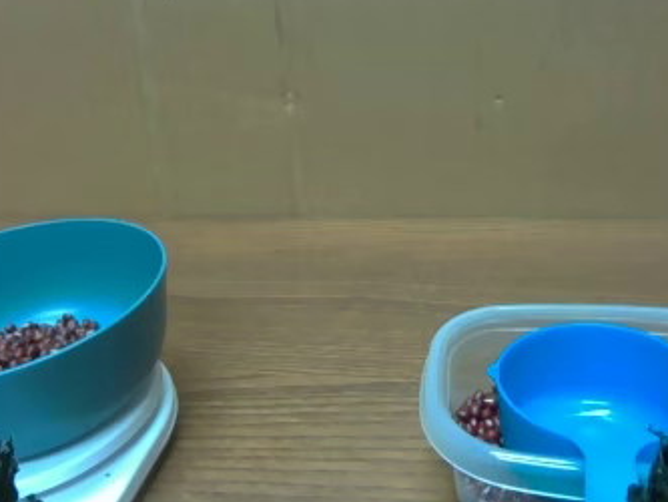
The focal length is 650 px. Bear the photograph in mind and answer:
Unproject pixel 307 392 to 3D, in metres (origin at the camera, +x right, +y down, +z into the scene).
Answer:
(-0.016, 0.088, 0.408)

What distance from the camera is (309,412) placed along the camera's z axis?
1.286 feet

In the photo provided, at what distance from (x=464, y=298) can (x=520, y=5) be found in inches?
9.80

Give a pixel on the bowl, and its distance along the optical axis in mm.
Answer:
(1, 350), 377 mm

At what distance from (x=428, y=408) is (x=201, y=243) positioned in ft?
1.27

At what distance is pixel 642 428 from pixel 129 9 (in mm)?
543

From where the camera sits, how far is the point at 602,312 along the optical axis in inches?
13.13

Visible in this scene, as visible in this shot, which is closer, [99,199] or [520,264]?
[520,264]

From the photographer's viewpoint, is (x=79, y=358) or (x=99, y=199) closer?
(x=79, y=358)

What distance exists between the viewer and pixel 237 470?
353 millimetres

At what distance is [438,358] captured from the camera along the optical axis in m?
0.31

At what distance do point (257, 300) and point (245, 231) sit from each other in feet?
0.45

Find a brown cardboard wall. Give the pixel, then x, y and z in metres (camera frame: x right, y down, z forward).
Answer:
[340, 39], at (0.005, -0.188, 0.574)

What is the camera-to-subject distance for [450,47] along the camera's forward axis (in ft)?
1.83

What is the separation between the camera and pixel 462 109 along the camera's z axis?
0.58 metres

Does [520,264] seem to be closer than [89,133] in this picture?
Yes

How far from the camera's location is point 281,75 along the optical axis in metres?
0.60

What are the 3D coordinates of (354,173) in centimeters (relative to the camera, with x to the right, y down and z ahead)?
(1.9, -7.4, 62.5)

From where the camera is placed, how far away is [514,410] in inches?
10.80
